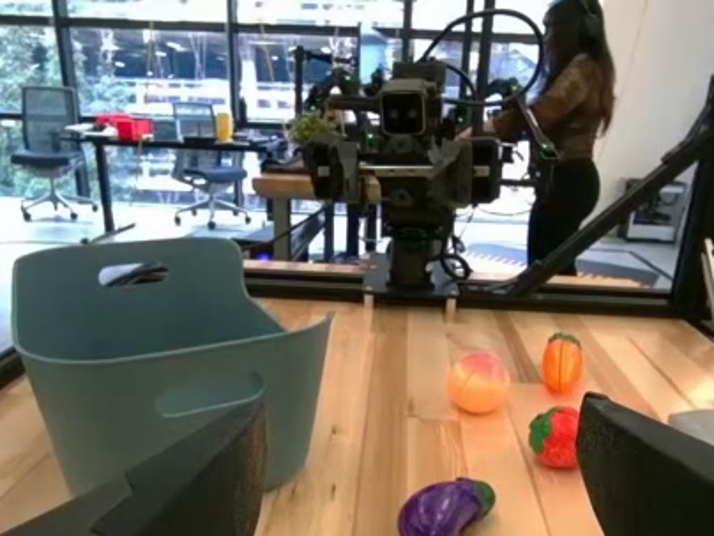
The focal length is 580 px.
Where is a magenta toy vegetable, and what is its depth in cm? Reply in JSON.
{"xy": [449, 505], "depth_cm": 33.5}
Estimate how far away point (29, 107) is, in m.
4.143
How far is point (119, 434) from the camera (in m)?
0.308
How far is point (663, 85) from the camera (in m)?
3.644
